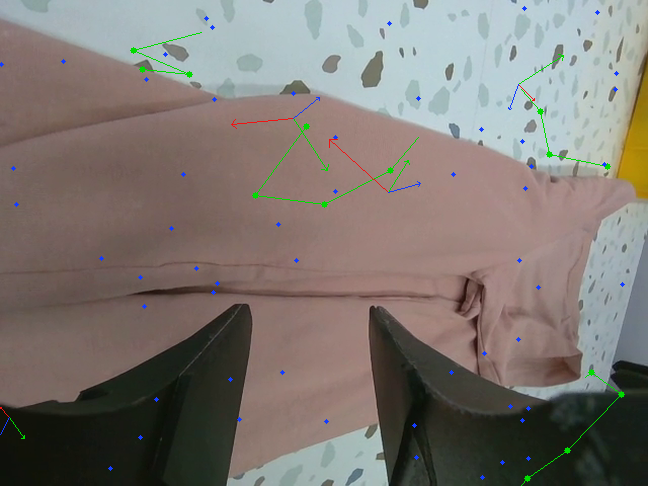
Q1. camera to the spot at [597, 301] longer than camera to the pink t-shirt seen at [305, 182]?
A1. yep

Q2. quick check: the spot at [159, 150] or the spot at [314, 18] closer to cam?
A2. The nearer one is the spot at [159, 150].

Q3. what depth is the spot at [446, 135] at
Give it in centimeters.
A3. Estimated at 28.8 centimeters.

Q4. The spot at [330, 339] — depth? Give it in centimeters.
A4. 27.5 centimeters or so.

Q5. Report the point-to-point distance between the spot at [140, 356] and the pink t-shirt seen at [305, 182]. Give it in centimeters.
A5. Roughly 12.3 centimeters.

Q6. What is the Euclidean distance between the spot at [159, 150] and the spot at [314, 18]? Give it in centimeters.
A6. roughly 11.4 centimeters

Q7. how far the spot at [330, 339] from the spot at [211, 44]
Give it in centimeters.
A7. Roughly 19.2 centimeters.

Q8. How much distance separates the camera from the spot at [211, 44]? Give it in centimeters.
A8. Estimated at 18.6 centimeters.

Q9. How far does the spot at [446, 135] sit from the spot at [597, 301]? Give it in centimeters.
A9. I'd say 45.1 centimeters.

